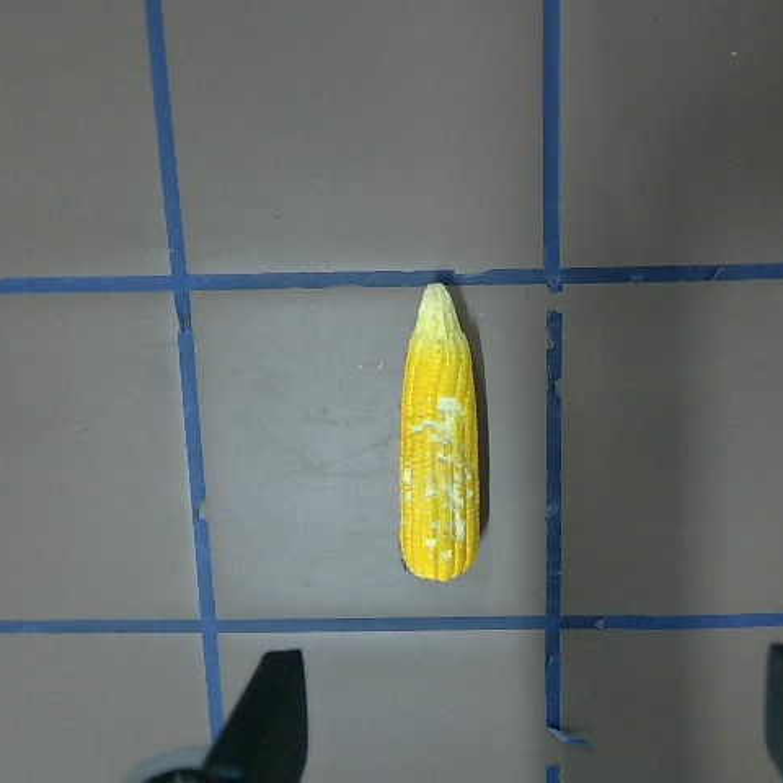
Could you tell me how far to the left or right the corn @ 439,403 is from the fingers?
Left 1.2 inches.
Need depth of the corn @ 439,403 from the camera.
17.9 inches.
